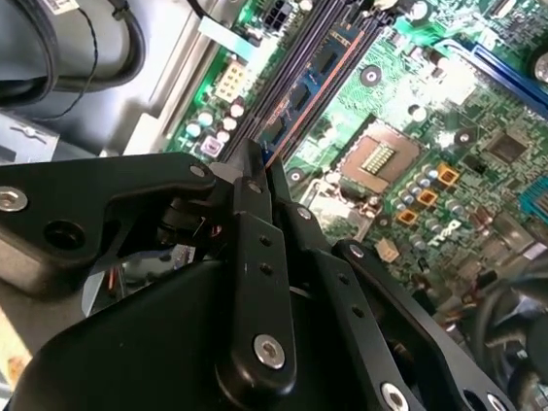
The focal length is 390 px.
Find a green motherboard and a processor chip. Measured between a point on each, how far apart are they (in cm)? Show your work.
Green motherboard: at (423, 160), depth ≈ 24.3 cm
Processor chip: at (380, 154), depth ≈ 23.8 cm
Gap across the image ≈ 2.9 cm
Depth gap = 24.3 - 23.8 = 0.5 cm
Total distance = √(gap across the image² + depth gap²) = √(2.9² + 0.5²) = 2.9 cm
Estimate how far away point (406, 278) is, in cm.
29.6
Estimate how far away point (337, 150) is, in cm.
23.7
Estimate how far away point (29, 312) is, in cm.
6.4
